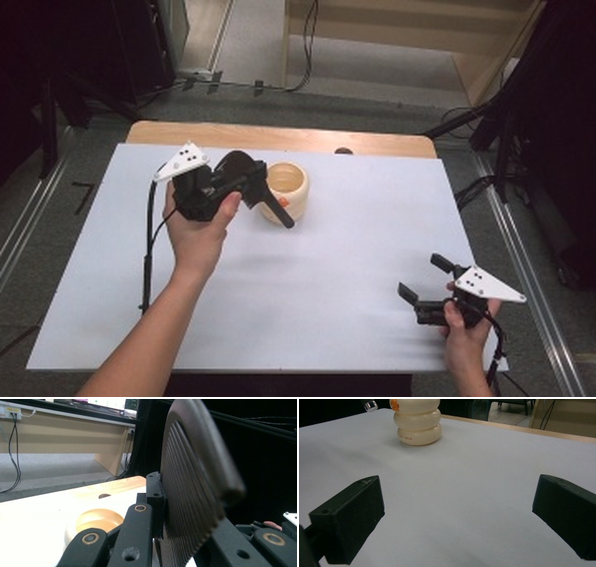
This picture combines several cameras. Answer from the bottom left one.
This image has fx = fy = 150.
Along the camera's viewing axis, point <14, 459> is 1.242 metres out.
In the real scene, the pot at <98, 521> and the brown comb at <189, 486> are separated by 0.237 metres, point to point.
The depth of the brown comb at <189, 486> is 0.064 metres.
Between point <84, 482> and the pot at <98, 521>, the more distant from the lens is point <84, 482>.
Measured from the camera, point <274, 474> is 0.941 metres away.
As the crow flies, point <25, 456> to point <17, 427> is 0.867 metres.
